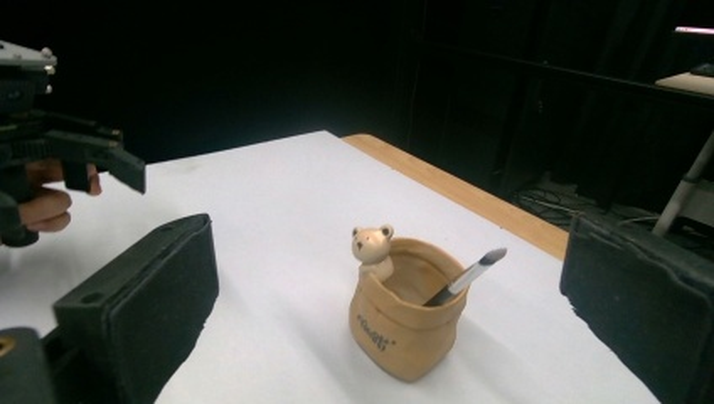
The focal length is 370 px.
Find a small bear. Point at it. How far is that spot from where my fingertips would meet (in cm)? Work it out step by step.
Where the fingertips would meet: pixel (385, 230), depth ~ 11.2 cm
Small bear: pixel (371, 239), depth ~ 24.8 cm
Forward = object depth - fingertip depth = 24.8 - 11.2 = 13.6 cm
Right of the fingertips ~ 0.2 cm
Down from the fingertips ~ 1.7 cm
Total distance = sqrt(forward**2 + right**2 + down**2) = sqrt(13.6**2 + 0.2**2 + 1.7**2) = 13.7 cm
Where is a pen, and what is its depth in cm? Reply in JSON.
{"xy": [474, 271], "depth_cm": 18.5}
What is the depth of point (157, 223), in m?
0.420
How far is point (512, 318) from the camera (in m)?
0.327
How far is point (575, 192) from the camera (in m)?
1.965
